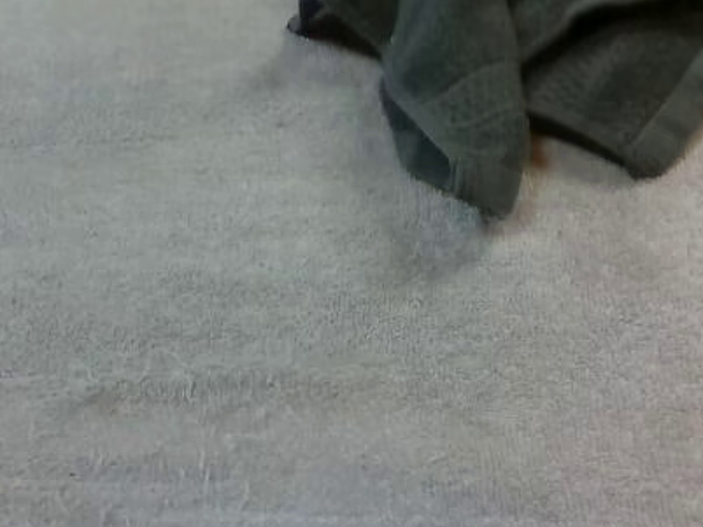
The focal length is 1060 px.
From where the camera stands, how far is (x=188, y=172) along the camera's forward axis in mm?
537

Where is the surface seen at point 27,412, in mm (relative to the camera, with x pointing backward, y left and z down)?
(-433, 134, 61)

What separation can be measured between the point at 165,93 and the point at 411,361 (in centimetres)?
24.6

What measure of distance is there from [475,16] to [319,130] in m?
0.097

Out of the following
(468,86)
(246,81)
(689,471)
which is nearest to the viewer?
(689,471)

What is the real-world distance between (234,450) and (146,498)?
1.47 inches

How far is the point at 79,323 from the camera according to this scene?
46.8cm

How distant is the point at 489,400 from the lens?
407 millimetres

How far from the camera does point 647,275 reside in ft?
1.457

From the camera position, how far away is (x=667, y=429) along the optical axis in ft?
1.273

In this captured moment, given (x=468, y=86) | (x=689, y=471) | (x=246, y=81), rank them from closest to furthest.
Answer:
(x=689, y=471) < (x=468, y=86) < (x=246, y=81)

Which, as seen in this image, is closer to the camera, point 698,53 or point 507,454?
point 507,454

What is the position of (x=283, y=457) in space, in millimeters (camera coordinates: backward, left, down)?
(-399, 26, 73)

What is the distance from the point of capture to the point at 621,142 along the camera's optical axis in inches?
19.13

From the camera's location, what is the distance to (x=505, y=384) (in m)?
0.412

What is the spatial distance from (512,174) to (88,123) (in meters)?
0.245

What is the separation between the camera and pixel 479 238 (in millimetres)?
474

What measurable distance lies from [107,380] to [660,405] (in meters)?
0.219

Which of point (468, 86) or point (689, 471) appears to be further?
point (468, 86)

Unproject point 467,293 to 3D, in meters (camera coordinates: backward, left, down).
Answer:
(-0.450, -0.048, 0.013)

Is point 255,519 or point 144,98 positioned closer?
point 255,519

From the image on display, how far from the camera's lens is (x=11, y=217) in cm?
52.9

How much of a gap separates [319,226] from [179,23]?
21.4 cm
